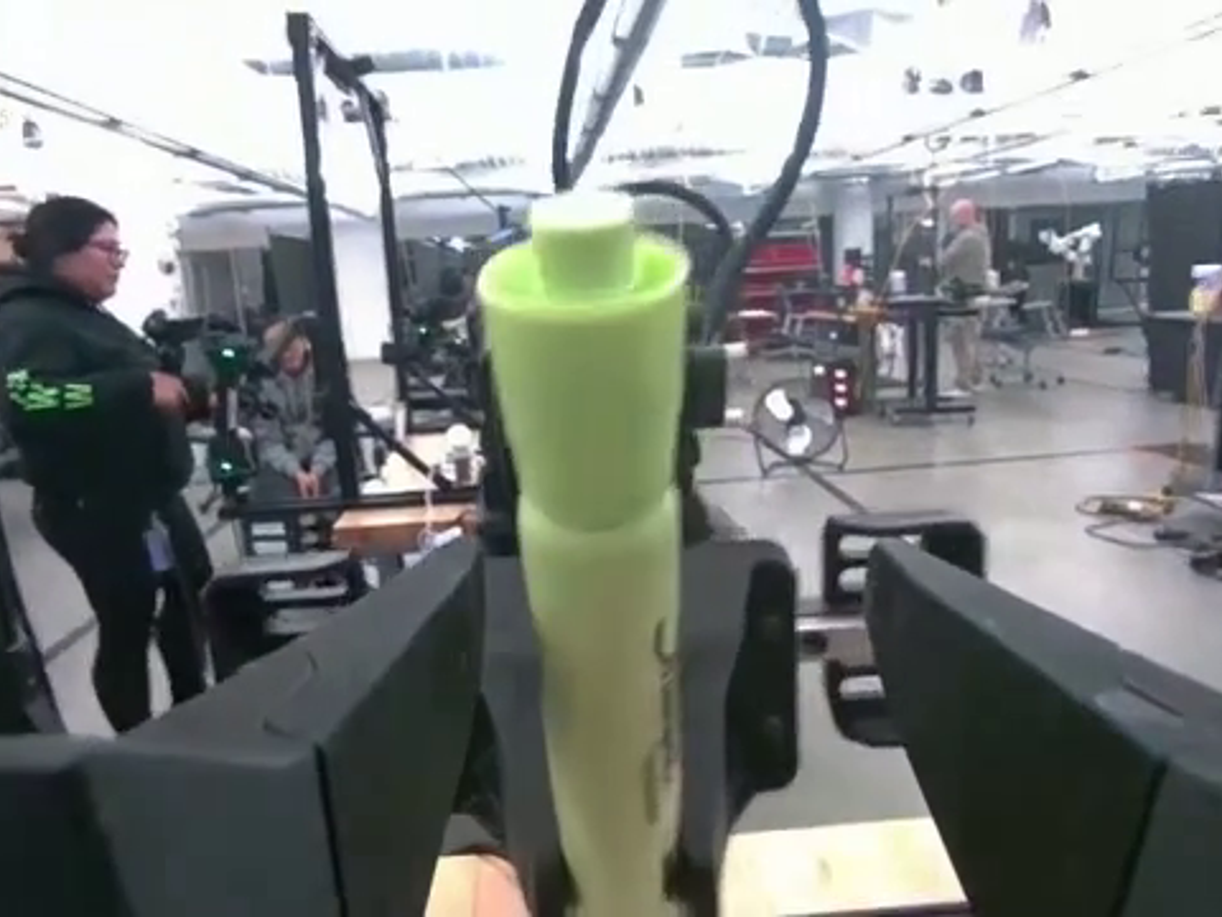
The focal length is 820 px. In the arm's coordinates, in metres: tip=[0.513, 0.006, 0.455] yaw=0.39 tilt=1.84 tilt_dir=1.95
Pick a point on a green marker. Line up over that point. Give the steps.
Green marker: at (584, 284)
Spot straight below the gripper: (679, 805)
Error right in the image ≈ -0.009 m
Error up in the image ≈ -0.032 m (measured parallel to the ground, though from here the point appears above the landing spot)
Image right, in the arm's axes = (cos(yaw), sin(yaw)) = (cos(0.39), sin(0.39)) = (0.925, 0.380)
Image up, in the arm's axes = (-sin(yaw), cos(yaw)) = (-0.380, 0.925)
Move = error right * image right + error up * image up = -0.009 * (0.925, 0.380) + (-0.032) * (-0.380, 0.925) = (0.004, -0.033) m
Goal = tip + move = (0.513, 0.006) + (0.004, -0.033) = (0.517, -0.027) m
Distance to move = sqrt(0.004^2 + (-0.033)^2) = 0.033 m
Lined up to begin with (within 0.02 m)? 0.033 >= 0.02, so no
